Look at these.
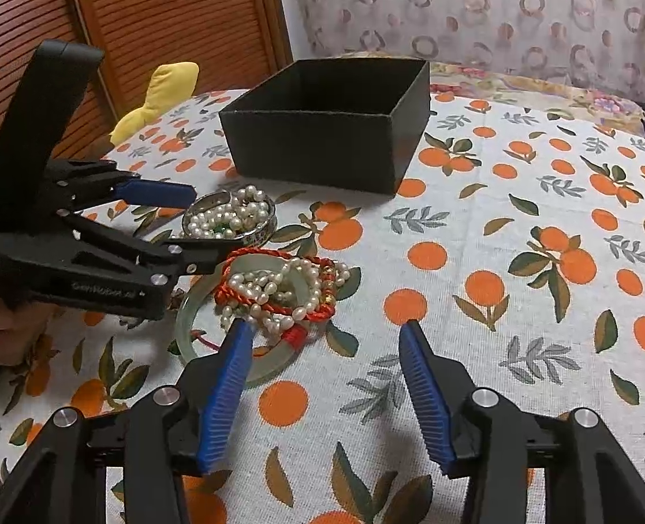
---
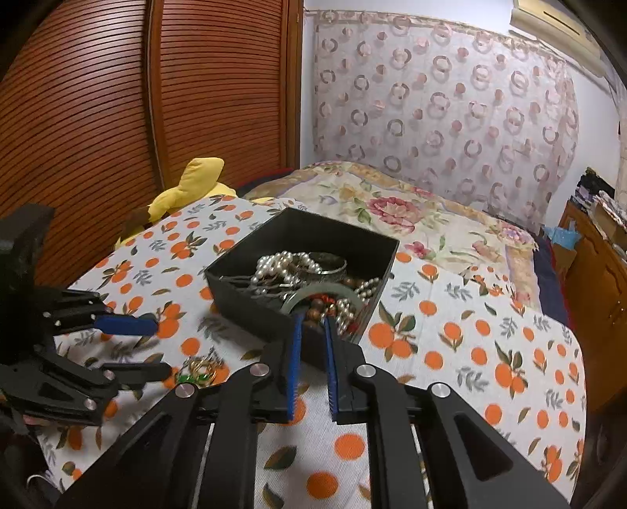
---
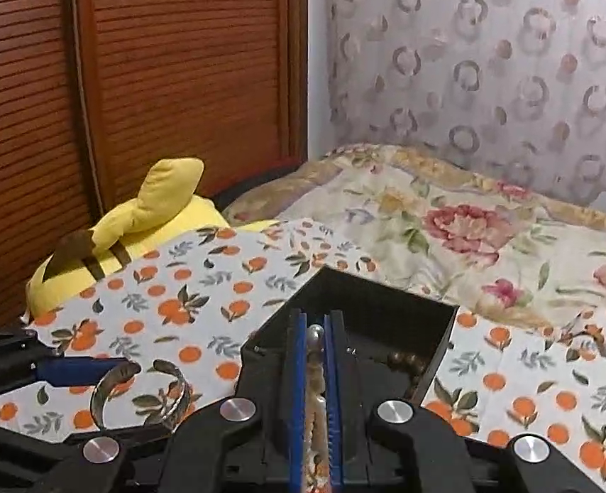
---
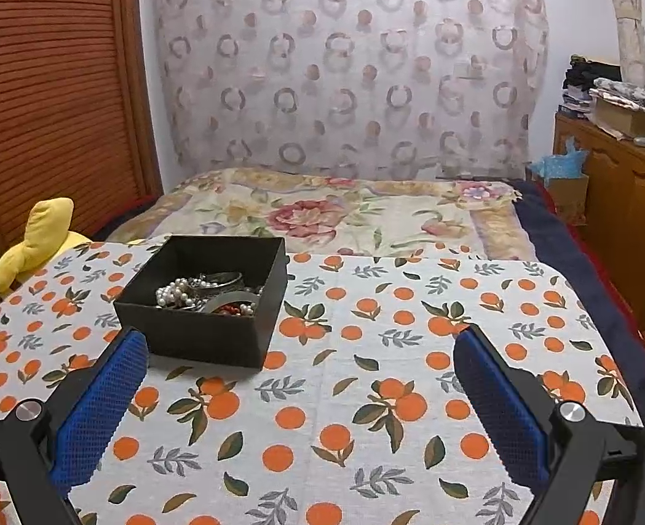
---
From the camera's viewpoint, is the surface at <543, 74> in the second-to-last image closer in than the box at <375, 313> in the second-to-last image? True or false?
False

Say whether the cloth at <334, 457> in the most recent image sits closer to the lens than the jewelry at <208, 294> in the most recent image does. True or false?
True

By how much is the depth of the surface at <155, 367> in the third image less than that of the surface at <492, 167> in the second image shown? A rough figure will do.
39 inches

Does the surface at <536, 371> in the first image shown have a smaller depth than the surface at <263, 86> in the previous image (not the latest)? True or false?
True

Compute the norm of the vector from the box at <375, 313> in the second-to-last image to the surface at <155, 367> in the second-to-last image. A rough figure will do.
8 inches

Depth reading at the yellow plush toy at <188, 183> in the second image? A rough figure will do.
20 inches

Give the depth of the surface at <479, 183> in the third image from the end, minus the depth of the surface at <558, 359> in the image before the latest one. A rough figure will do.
45 inches

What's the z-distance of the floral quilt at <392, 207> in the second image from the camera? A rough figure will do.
41 inches

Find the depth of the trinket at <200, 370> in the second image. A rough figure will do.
7 inches

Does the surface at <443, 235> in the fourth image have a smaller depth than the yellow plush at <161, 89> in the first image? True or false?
False

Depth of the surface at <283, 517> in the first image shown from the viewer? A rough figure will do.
4 inches

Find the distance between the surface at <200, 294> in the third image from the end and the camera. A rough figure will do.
9 inches

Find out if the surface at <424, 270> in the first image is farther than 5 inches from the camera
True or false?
True

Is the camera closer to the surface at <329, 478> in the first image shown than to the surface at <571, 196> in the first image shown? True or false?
True

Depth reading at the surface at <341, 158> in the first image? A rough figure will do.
9 inches

